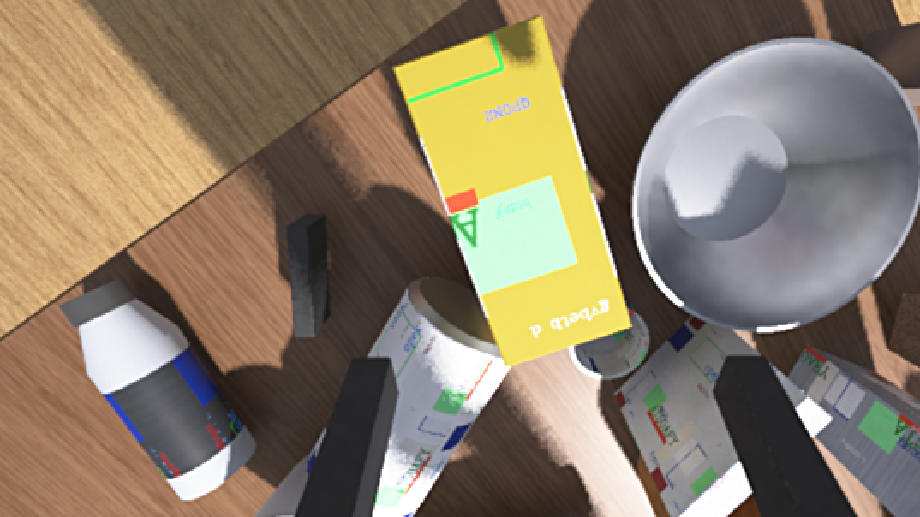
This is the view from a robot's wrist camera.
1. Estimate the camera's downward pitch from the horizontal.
About 73 degrees.
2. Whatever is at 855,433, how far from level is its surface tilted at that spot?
About 90 degrees.
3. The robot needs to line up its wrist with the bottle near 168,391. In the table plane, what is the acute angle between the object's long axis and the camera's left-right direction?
About 65 degrees.
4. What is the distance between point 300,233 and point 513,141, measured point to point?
About 12.9 cm.
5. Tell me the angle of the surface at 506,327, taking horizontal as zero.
About 0 degrees.
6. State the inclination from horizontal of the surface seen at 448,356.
About 6 degrees.
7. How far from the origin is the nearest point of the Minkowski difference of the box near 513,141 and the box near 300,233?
About 7.6 cm.
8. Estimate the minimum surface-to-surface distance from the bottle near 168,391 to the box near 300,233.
About 6.2 cm.
